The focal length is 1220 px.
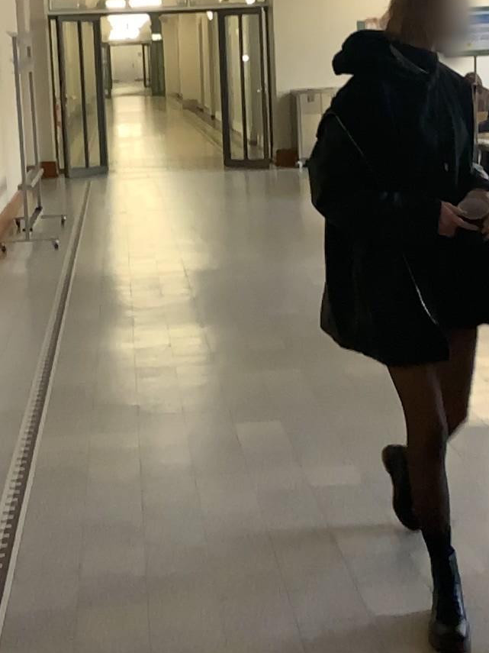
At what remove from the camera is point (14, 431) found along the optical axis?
502 cm

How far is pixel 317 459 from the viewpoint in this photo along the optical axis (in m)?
4.63

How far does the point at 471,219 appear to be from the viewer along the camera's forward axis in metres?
3.36

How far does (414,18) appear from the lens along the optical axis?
10.7 ft

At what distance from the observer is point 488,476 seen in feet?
14.3

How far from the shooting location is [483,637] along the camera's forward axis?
10.8ft

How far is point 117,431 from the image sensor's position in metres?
4.98

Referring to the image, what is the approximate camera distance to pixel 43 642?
332 centimetres
